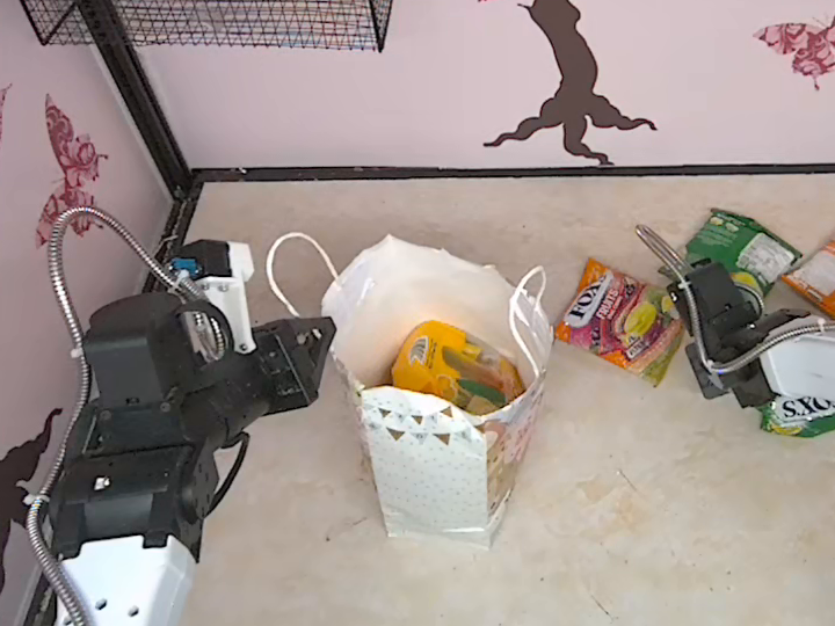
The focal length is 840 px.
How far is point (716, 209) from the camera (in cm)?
117.5
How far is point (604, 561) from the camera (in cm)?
87.5
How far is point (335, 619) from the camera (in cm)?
84.7
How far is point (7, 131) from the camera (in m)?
0.865
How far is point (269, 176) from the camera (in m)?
1.231
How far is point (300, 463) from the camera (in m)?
0.944
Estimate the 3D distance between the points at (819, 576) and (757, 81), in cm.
65.4
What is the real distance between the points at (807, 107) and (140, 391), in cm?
97.2
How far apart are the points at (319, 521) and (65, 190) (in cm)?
49.1
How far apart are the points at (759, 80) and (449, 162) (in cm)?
46.6
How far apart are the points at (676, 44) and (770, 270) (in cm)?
33.0
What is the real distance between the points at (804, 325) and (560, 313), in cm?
38.9
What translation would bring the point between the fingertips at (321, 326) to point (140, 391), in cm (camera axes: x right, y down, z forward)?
-5.8, 2.2, -21.4
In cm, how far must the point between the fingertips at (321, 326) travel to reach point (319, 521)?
27.6
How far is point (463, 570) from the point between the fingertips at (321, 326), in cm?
31.4
